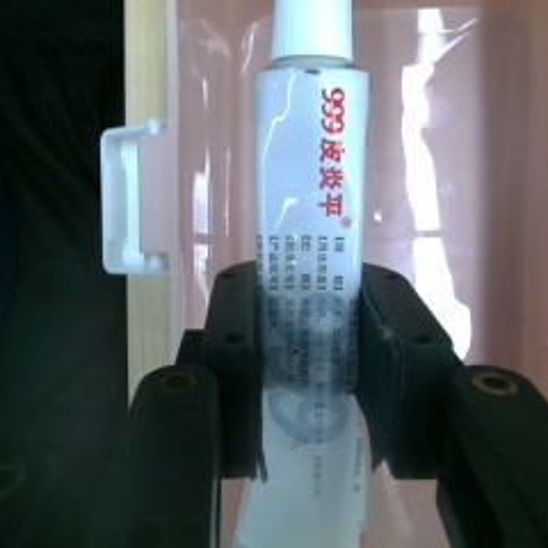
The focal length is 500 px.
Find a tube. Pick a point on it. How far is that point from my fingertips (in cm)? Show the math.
Where the fingertips would meet: at (301, 302), depth ≈ 11.2 cm
Tube: at (304, 508), depth ≈ 9.7 cm
Ahead = object depth − fingertip depth = 9.7 − 11.2 = -1.5 cm
Right of the fingertips ≈ 0.0 cm
Down from the fingertips ≈ 3.9 cm
Straight-line distance = √(ahead² + right² + down²) = √((-1.5)² + 0.0² + 3.9²) = 4.2 cm
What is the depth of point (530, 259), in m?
0.246
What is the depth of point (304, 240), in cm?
9.1
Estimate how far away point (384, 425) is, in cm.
8.1
